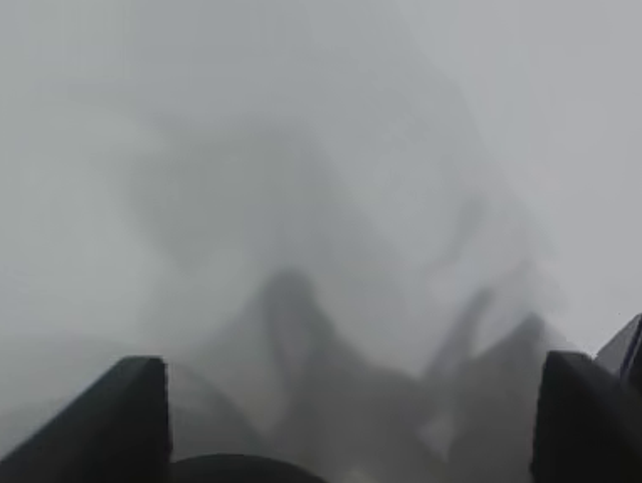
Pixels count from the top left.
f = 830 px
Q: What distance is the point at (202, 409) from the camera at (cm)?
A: About 34.2 cm.
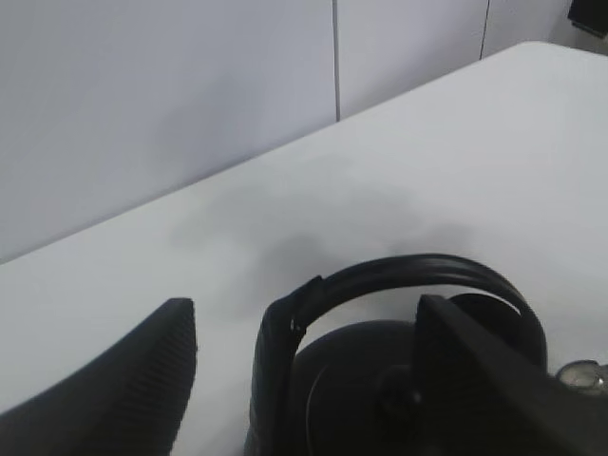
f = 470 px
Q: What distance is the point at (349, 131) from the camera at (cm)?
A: About 56.9 cm.
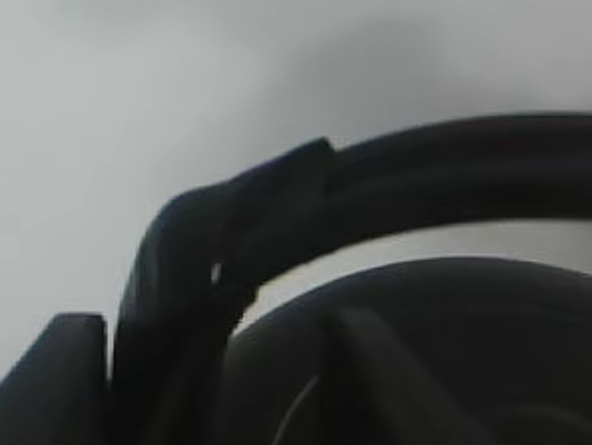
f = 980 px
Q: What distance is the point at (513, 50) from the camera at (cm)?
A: About 34.2 cm.
